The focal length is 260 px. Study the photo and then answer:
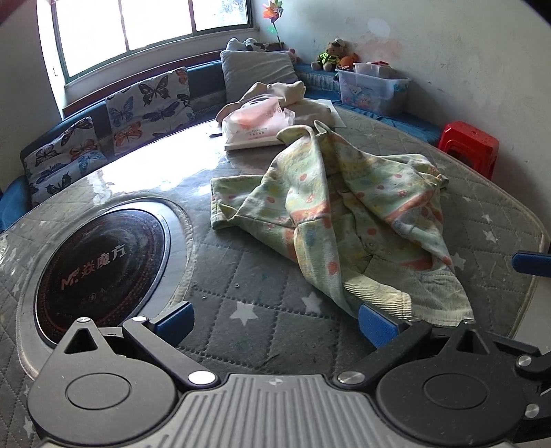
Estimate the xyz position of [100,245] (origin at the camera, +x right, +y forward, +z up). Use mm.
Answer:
(-251, 301, -4)

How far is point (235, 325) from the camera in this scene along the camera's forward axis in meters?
0.210

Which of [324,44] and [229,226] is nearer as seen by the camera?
[229,226]

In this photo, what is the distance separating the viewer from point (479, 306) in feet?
0.621

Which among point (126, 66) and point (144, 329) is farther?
point (126, 66)

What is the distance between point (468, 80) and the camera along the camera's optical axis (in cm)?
92.6

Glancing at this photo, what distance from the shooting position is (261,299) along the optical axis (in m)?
0.226

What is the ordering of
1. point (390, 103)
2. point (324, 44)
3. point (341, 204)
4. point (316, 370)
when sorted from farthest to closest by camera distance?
point (324, 44) > point (390, 103) > point (341, 204) > point (316, 370)

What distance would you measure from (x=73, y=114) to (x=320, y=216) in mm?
2106

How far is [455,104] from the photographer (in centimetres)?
109.5

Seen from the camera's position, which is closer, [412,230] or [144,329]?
[144,329]

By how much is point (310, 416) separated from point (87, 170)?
5.790 feet

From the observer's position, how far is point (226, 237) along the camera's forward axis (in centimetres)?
28.5

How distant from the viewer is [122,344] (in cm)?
8.2

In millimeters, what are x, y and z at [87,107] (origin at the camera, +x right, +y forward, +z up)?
(-1378, 1286, 977)

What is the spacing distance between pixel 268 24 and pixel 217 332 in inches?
115.97

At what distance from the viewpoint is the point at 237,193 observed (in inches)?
12.46

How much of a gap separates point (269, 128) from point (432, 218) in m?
0.296

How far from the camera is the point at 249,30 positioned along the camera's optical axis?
2.114 meters

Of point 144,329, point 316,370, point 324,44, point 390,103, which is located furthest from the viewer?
point 324,44

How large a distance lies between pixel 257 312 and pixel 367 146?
36.0cm

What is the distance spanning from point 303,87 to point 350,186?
370 mm

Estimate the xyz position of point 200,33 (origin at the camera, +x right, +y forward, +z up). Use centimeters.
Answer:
(-80.6, 192.7, 218.3)
